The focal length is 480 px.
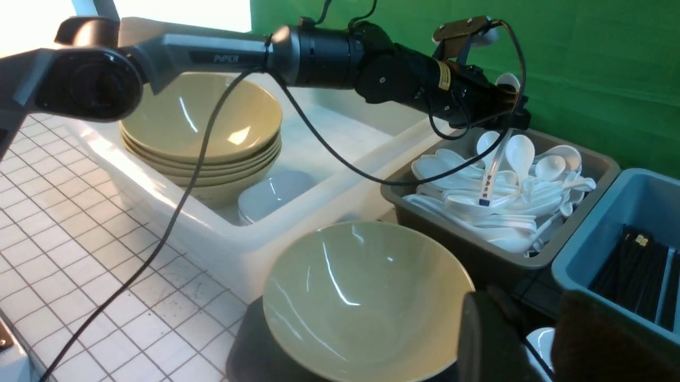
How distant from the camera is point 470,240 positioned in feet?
1.860

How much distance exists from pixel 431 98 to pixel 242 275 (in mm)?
288

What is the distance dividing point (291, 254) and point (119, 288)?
24.5 cm

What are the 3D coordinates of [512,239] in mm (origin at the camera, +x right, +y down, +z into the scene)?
(199, 48, 587)

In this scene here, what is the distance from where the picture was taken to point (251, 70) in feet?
1.494

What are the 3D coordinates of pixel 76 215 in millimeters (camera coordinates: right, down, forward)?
(-411, 24, 730)

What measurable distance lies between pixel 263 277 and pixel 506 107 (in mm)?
334

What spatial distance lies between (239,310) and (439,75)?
0.361 meters

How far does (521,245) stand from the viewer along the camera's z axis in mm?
585

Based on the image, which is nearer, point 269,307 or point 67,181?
point 269,307

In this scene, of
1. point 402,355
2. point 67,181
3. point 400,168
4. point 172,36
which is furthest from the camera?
point 67,181

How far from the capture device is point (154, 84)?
41.8 centimetres

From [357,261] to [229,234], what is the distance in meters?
0.168

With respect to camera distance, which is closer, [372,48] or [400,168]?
[372,48]

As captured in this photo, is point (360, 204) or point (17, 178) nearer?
point (360, 204)

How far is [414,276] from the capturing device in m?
0.566

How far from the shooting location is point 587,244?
0.575 metres

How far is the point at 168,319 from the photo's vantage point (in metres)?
0.578

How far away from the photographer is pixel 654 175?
26.31 inches

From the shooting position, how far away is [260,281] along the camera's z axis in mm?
557

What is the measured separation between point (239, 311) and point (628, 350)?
538 millimetres

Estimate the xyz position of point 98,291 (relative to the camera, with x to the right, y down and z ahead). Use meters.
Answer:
(-0.317, 0.116, 0.611)

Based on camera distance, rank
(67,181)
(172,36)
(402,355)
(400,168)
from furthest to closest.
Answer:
(67,181) → (400,168) → (402,355) → (172,36)
